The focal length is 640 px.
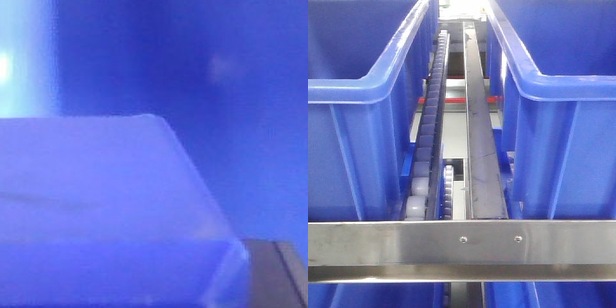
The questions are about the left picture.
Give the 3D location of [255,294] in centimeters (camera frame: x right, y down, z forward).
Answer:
(1.5, 2.0, 9.7)

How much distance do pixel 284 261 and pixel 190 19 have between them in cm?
32.8

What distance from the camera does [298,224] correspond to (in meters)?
0.360

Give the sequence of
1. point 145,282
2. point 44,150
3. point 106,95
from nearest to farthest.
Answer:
point 145,282, point 44,150, point 106,95

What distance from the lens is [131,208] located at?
0.091m

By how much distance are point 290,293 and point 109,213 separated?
31 mm

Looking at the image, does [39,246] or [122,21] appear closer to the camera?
[39,246]

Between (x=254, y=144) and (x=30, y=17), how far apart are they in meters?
0.159

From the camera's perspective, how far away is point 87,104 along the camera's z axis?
1.236 feet

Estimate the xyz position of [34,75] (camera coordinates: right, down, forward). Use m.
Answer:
(-0.072, -0.047, 0.381)

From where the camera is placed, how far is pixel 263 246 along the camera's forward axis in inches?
4.35

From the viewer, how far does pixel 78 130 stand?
122 mm

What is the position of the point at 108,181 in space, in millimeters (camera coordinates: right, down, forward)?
(-7, 4, 99)

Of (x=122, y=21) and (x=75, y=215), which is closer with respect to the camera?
(x=75, y=215)

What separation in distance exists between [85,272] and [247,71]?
13.35 inches

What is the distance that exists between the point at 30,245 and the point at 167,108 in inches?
12.10

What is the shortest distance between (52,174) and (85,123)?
0.026m

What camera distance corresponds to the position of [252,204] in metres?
0.362

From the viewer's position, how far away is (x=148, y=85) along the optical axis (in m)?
0.390

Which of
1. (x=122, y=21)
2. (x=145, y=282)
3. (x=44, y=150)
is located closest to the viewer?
(x=145, y=282)

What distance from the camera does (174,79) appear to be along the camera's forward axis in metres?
0.395

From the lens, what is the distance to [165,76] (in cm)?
39.5
